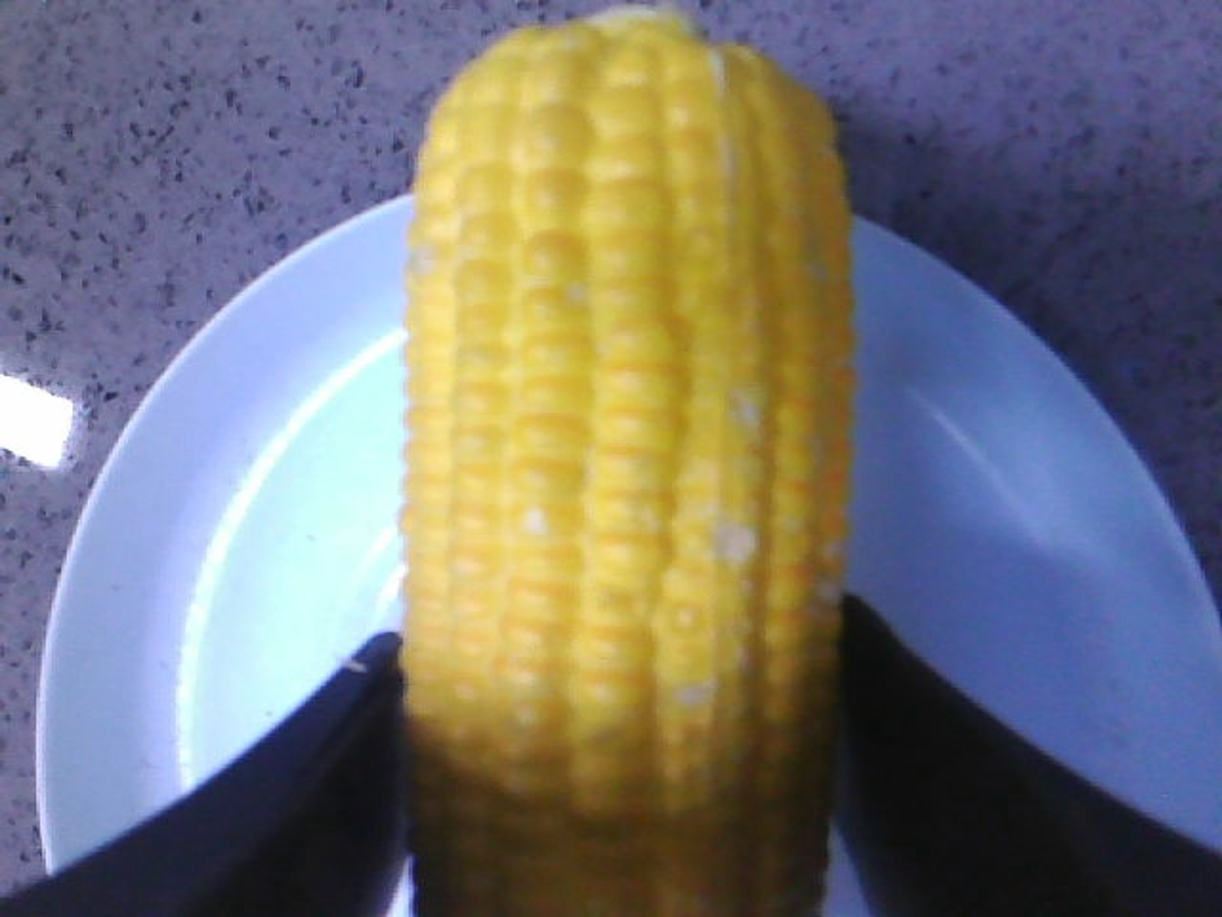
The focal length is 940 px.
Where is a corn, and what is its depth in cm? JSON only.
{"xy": [631, 316], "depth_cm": 9.0}
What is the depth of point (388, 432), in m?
0.170
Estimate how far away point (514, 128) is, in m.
0.094
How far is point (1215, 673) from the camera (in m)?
0.125
